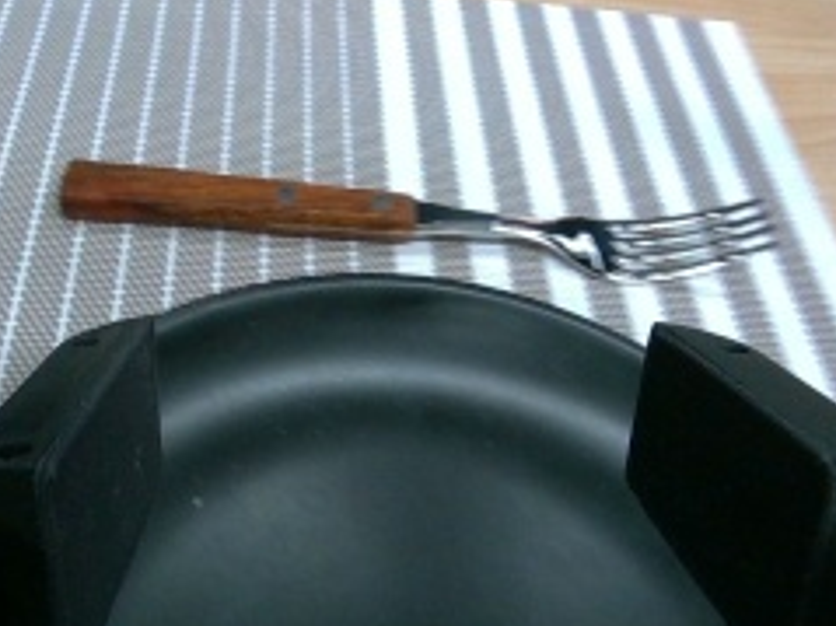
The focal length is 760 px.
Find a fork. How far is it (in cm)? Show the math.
Location: (676, 246)
Endpoints: (64, 204), (769, 245)
Apparent span = √((769 - 64)² + (245 - 204)²) = 706 px
Actual span ≈ 21.7 cm
Depth = focal length · actual span / apparent span = 760 · 21.7 / 706 = 23.4 cm
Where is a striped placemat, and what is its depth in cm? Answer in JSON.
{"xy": [484, 103], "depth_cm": 26.2}
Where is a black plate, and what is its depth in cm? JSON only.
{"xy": [407, 603], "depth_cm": 16.1}
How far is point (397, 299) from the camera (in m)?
0.180
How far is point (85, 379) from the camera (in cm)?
8.4
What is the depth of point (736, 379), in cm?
8.6
